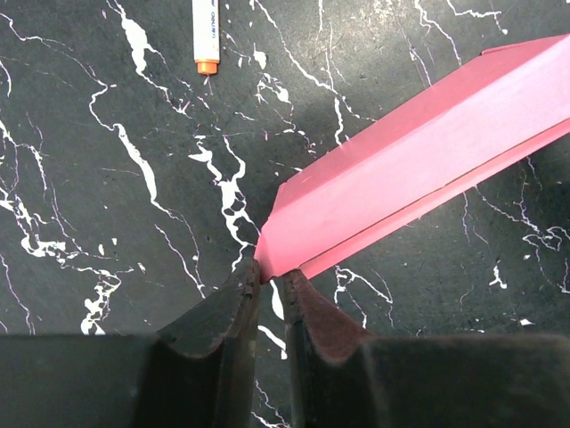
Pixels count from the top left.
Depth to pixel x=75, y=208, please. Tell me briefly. Somewhere near 0.238 m.
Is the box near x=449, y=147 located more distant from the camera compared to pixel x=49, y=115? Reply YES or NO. NO
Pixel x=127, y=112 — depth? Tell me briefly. Depth: 0.218 m.
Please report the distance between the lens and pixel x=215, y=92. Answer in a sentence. The camera is 0.210 m from pixel x=215, y=92.
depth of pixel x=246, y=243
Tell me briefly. 0.234 m, roughly.
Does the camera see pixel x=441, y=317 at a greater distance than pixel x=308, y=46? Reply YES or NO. YES
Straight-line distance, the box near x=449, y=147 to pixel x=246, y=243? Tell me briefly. Approximately 0.139 m.
